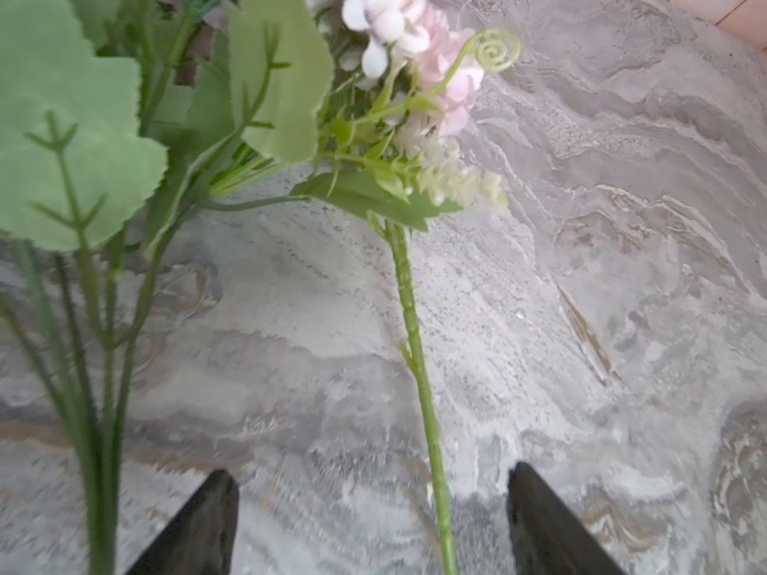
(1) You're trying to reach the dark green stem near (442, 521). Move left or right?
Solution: I'd say right.
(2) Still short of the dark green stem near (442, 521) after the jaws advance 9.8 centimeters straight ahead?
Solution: No
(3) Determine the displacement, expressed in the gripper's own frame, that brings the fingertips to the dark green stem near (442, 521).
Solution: The gripper should go 3.0 centimeters right, 7.5 centimeters down and 4.1 centimeters forward.
